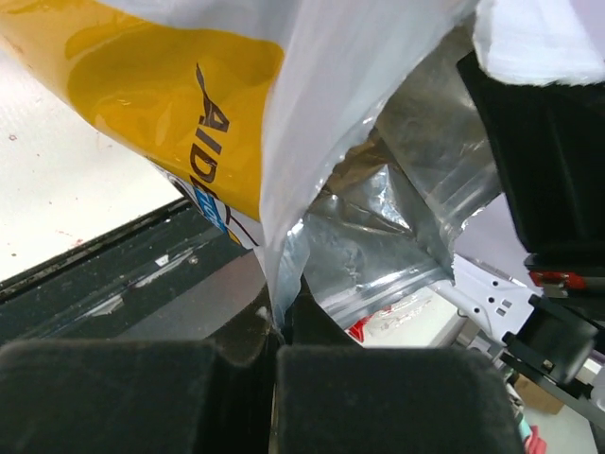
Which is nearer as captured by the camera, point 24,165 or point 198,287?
point 24,165

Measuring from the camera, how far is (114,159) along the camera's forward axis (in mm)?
337

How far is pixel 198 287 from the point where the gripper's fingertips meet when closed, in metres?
0.396

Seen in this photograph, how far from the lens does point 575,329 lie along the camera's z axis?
0.351 meters

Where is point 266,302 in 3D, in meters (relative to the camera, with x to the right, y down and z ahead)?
(-0.011, 0.020, 0.106)

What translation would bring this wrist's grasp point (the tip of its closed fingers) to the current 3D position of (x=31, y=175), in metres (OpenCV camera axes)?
(-0.214, -0.064, 0.145)

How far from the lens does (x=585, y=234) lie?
0.135 metres

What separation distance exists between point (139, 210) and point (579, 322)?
450 mm

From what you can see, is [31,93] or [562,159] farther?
[31,93]

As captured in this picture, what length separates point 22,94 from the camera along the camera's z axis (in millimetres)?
264

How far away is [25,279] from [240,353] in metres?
0.361

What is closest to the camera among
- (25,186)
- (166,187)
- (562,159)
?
(562,159)

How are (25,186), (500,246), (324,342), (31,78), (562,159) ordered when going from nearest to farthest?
(324,342) → (562,159) → (31,78) → (25,186) → (500,246)

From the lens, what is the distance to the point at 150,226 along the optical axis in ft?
1.338

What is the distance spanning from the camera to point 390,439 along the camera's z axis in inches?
1.14

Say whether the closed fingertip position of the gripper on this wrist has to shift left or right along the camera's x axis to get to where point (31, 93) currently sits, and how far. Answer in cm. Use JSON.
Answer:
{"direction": "left", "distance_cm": 19.3}

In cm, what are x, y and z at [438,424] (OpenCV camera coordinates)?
(1.1, 1.6, 3.0)

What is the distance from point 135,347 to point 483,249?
2.135 feet

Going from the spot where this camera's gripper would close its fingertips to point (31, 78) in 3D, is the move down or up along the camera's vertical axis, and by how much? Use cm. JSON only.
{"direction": "up", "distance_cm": 12.9}

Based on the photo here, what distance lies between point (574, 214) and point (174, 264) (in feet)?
1.374

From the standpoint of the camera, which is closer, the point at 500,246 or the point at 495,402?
the point at 495,402

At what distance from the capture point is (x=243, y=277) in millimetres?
582

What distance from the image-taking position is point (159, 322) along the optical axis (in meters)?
0.492

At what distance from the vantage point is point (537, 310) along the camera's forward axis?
0.370 meters

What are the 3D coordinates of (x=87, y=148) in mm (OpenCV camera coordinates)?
(-187, -71, 315)

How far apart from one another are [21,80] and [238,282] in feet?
1.254

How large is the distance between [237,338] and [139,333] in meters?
0.456
